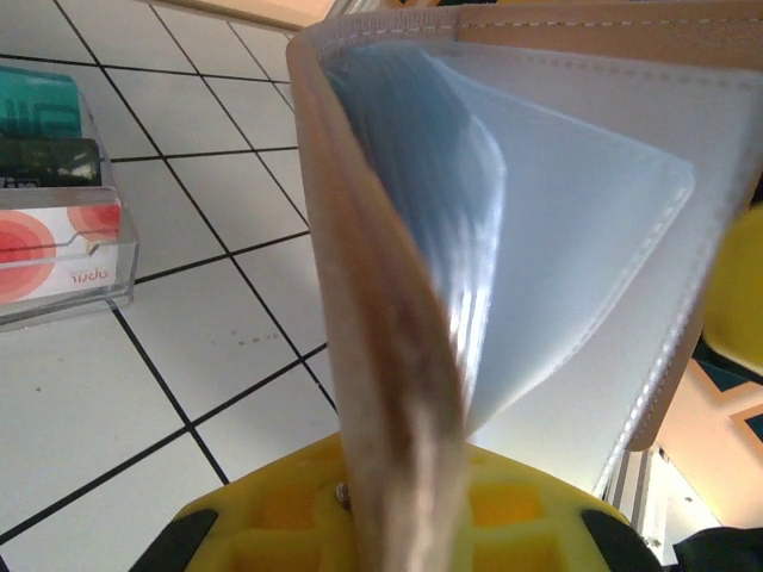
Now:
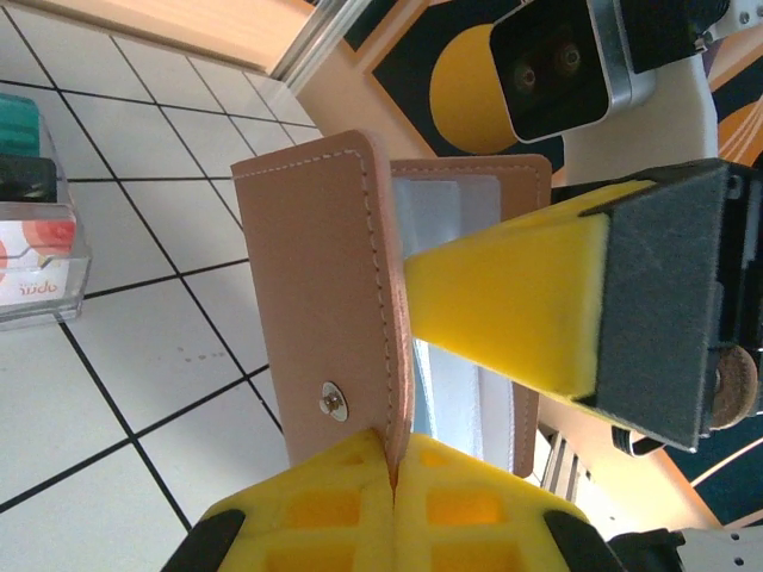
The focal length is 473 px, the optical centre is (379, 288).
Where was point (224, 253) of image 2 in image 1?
[275, 229]
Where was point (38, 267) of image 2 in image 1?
[87, 254]
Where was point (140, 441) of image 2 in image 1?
[197, 429]
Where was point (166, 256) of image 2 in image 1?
[215, 236]
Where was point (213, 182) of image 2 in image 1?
[261, 155]
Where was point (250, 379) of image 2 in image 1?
[306, 361]
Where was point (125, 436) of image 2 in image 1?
[182, 425]
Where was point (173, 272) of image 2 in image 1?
[223, 251]
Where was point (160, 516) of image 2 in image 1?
hidden
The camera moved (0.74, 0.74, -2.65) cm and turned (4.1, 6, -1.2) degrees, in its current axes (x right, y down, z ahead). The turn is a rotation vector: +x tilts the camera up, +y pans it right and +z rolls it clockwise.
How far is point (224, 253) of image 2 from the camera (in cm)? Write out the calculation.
Match in image 1: (275, 229)
Lens distortion: small
Corrected for the turn = (275, 229) rotated by (-4.1, -6, 1.2) degrees = (223, 259)
Parallax in y = 259 - 253 = 6 px, too small to triangulate
Depth by eye ≈ 43.5 cm
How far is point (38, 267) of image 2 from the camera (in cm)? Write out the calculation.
Match in image 1: (87, 254)
Lens distortion: small
Corrected for the turn = (87, 254) rotated by (-4.1, -6, 1.2) degrees = (15, 280)
Parallax in x = 15 - 38 = -23 px
Pixels from centre = 15 - 379 = -364 px
Depth = (focal length × move right - pixels from centre × move ahead) / parallax = (473 × 0.74 - (-364) × (-2.65)) / (-23) = (350.02 - 964.6) / (-23) = -614.58 / (-23) = 26.7 cm
